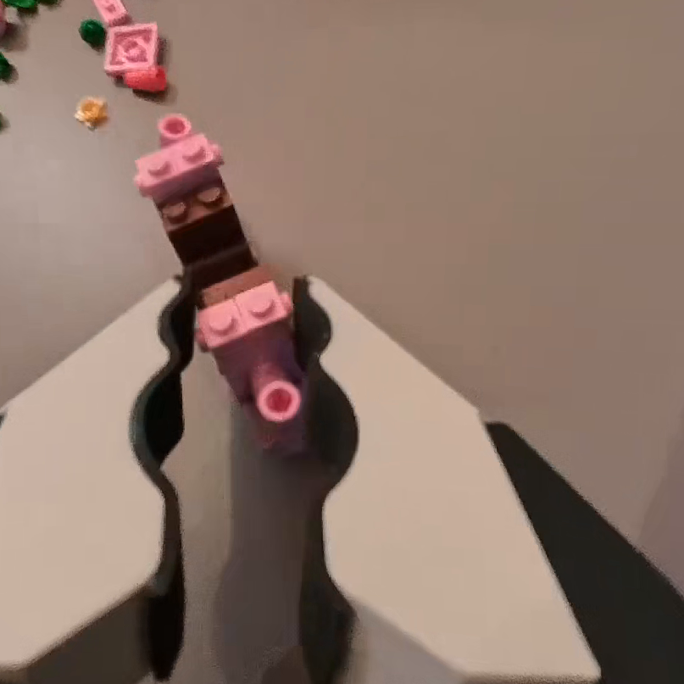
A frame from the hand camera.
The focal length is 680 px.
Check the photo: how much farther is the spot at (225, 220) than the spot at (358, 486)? 6.0 centimetres.
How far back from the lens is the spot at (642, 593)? 7.6 centimetres.
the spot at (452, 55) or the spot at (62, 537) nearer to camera The spot at (62, 537).
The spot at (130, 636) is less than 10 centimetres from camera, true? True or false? True.
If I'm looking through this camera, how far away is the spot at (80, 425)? 8.8 centimetres.
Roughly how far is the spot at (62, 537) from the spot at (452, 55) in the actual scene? 17.2 centimetres.
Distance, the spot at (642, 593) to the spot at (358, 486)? 3.1 centimetres.
